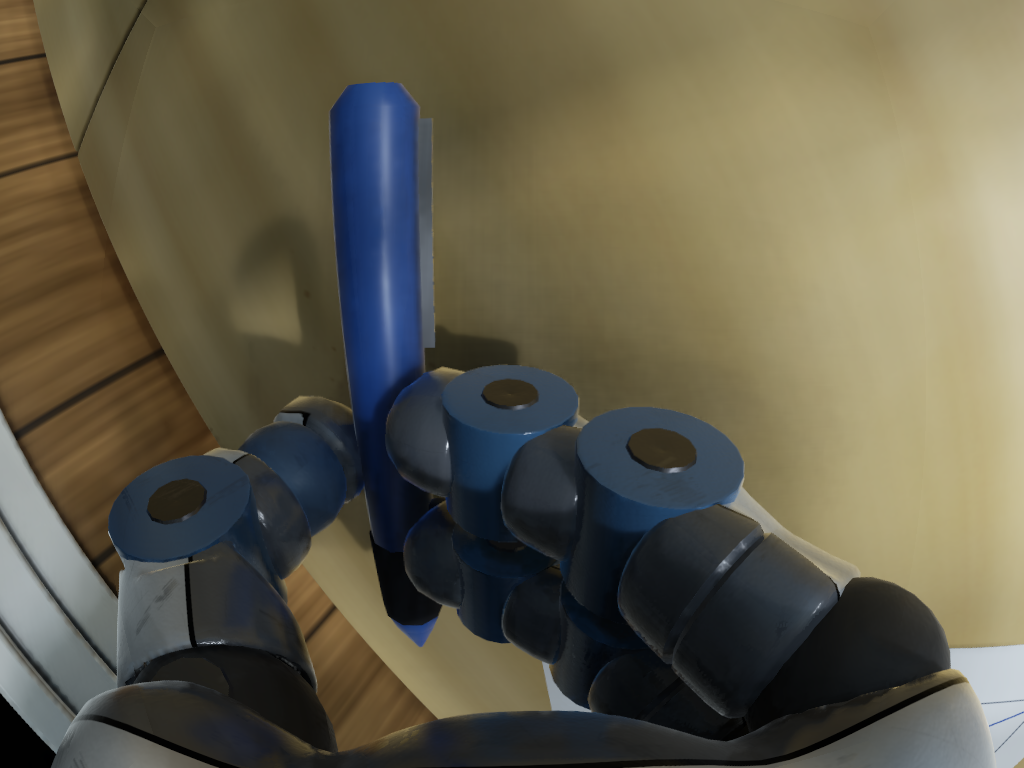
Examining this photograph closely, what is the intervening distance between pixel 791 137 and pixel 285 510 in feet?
0.358

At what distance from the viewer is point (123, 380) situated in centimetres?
25.0

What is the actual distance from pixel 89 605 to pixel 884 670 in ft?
0.994

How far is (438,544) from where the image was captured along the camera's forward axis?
0.095 meters

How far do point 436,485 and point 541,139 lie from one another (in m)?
0.068

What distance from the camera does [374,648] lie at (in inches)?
8.84

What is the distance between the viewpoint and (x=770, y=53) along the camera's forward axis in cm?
7.1

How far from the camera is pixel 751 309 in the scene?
94 mm

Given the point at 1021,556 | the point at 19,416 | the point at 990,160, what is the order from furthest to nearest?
the point at 19,416, the point at 1021,556, the point at 990,160

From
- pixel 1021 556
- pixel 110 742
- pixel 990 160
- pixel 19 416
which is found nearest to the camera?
pixel 110 742

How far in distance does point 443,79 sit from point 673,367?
77 millimetres

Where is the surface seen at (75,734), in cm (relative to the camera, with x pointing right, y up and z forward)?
(-3.9, -3.2, 2.8)

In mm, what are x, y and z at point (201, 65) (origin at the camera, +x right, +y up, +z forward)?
(-93, 95, 119)

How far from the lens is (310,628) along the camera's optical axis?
0.986 ft

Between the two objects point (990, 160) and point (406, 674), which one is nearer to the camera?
point (990, 160)

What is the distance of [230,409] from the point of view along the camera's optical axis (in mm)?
183

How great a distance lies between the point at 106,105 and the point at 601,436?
0.724 ft

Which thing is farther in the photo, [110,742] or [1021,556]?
[1021,556]

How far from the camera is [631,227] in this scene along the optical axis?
97mm

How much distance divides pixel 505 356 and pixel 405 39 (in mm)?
76

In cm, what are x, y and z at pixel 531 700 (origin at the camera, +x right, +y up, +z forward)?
(0.8, -13.0, 19.1)

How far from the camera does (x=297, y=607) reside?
0.299 m

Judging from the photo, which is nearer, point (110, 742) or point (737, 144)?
point (110, 742)
